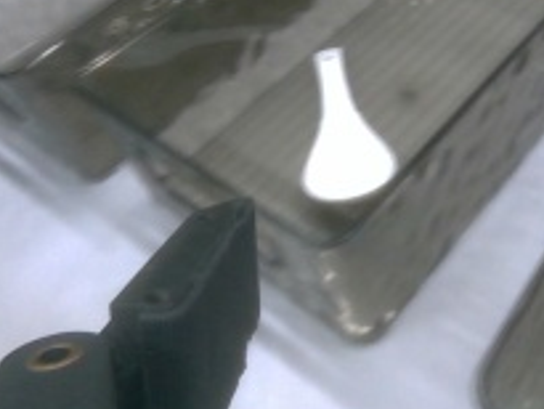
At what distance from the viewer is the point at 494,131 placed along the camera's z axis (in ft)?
0.723

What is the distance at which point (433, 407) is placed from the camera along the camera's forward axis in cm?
20.8

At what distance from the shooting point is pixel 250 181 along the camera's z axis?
11.82 inches

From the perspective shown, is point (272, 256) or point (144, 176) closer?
point (272, 256)

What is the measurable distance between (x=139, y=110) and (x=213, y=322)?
0.734 ft

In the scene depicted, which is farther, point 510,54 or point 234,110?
point 234,110

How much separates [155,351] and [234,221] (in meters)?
0.029

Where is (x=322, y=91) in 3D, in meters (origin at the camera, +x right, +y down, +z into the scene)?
(0.029, -0.064, 0.328)

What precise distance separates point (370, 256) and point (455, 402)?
0.226 feet

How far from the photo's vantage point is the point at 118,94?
0.276 m

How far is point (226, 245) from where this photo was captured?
0.085 meters

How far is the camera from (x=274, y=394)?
230 millimetres

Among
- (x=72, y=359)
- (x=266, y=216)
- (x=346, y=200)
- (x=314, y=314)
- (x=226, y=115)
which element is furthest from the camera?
(x=226, y=115)

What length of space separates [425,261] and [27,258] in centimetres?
19.9

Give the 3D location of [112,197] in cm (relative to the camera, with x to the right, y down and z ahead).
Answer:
(-8.2, -0.4, 32.1)

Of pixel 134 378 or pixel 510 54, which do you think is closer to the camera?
pixel 134 378

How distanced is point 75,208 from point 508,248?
0.221 meters

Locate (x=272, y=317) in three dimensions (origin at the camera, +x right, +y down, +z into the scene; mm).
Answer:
(1, 48, 251)

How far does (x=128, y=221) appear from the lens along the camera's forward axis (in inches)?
12.14

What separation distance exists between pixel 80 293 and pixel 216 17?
147 mm

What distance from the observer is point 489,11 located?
33.6cm

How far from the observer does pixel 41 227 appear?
322mm

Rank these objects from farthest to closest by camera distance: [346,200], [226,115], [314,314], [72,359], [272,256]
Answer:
1. [226,115]
2. [346,200]
3. [314,314]
4. [272,256]
5. [72,359]
